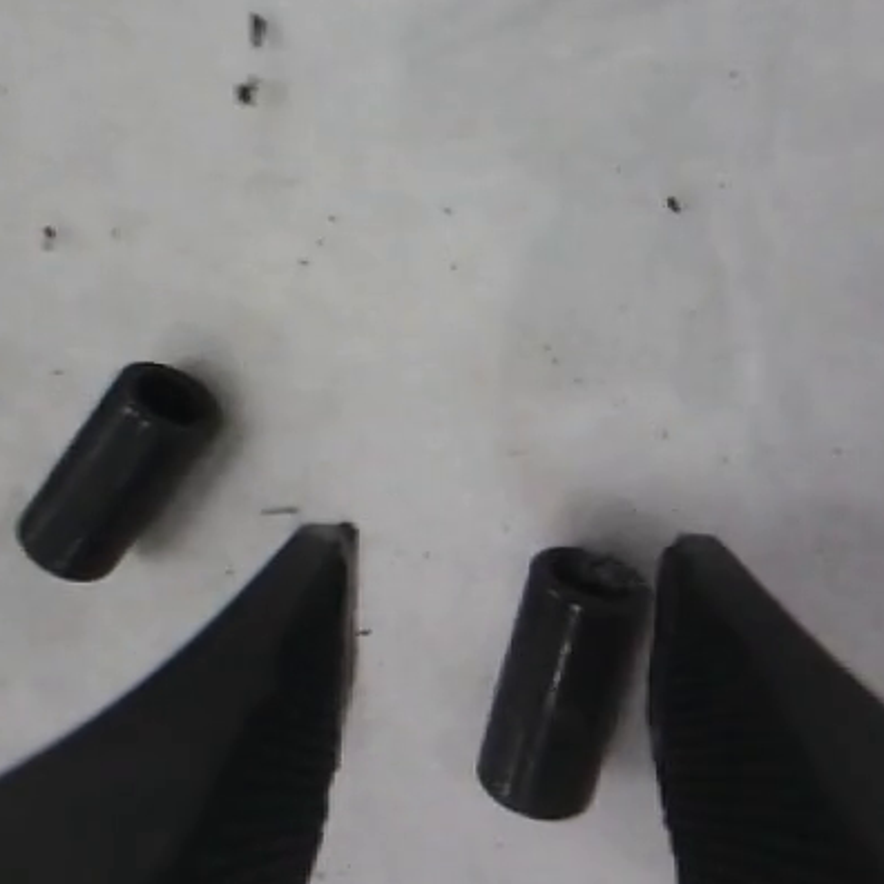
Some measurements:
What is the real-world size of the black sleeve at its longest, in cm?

4 centimeters.

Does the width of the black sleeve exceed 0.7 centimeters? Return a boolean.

True

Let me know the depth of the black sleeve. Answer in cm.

15 centimeters.

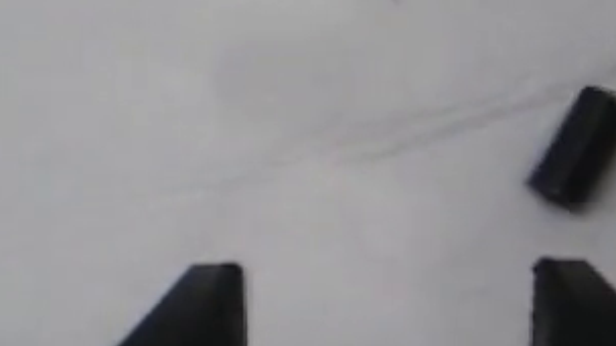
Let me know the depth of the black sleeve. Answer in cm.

29 centimeters.

